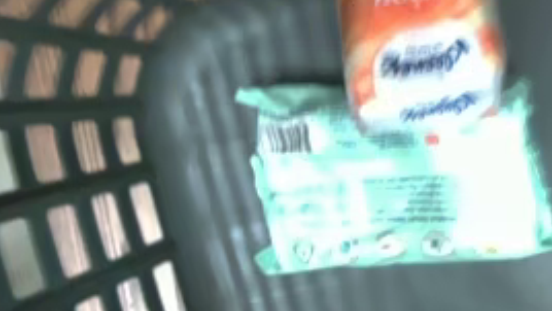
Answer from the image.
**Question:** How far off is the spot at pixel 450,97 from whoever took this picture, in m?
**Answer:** Its depth is about 0.216m.

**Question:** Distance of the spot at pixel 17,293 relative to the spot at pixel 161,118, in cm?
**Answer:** Around 10.7cm, point to point.

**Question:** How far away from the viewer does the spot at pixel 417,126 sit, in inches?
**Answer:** I'd say 9.0in.

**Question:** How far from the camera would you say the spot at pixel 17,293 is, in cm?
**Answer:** Estimated at 22.7cm.

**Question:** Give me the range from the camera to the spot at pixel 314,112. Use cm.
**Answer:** It's 26.4cm away.

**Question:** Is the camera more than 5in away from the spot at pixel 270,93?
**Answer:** yes

